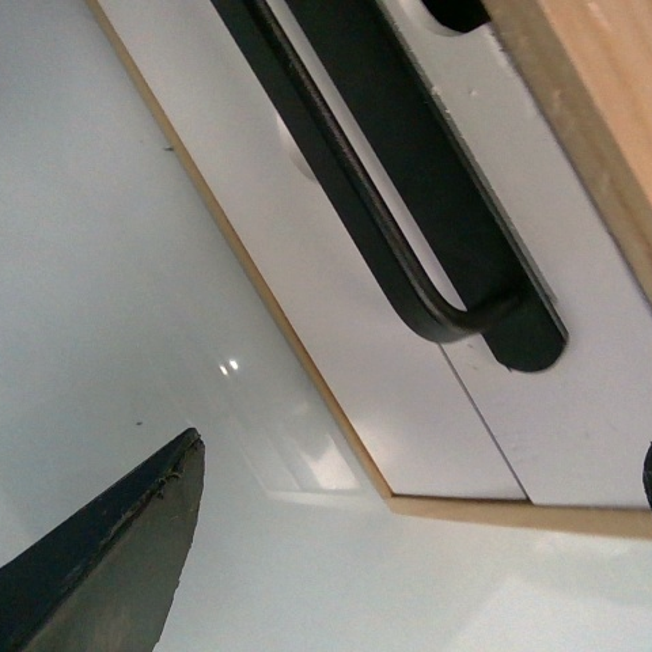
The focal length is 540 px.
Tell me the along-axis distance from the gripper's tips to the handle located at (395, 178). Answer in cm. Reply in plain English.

Along where the gripper points, the separation between its tips and the handle located at (395, 178) is 7.4 cm.

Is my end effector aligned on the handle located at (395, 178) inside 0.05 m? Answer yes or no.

yes

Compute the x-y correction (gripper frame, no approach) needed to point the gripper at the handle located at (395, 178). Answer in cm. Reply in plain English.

To center the handle located at (395, 178) on the tool axis, the gripper moves 0.4 cm left and 3.2 cm up.

